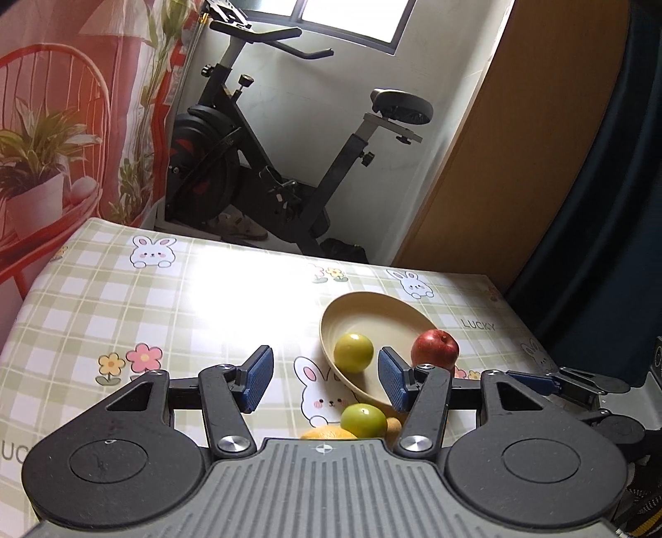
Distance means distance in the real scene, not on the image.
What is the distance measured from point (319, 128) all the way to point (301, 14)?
61.4 centimetres

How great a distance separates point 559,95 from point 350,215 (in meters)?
1.062

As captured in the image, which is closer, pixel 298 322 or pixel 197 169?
pixel 298 322

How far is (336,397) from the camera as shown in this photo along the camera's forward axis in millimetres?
331

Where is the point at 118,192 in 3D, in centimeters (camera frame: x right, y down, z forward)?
(-54.5, -23.1, 66.3)

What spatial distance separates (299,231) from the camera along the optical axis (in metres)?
1.163

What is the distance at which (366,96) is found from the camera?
1097mm

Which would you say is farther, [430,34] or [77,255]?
[430,34]

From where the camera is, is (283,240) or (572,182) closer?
(572,182)

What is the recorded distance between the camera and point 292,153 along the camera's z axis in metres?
1.299

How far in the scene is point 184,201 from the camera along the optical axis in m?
1.177

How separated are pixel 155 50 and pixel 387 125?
733 mm

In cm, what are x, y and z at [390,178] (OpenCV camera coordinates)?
(29.2, -44.4, 129.8)

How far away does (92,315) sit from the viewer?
29.1 cm

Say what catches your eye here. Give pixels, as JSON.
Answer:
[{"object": "window", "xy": [351, 18]}]

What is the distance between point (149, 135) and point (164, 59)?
10.30 inches

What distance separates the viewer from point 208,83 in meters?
0.923

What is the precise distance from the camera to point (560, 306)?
58.3 centimetres
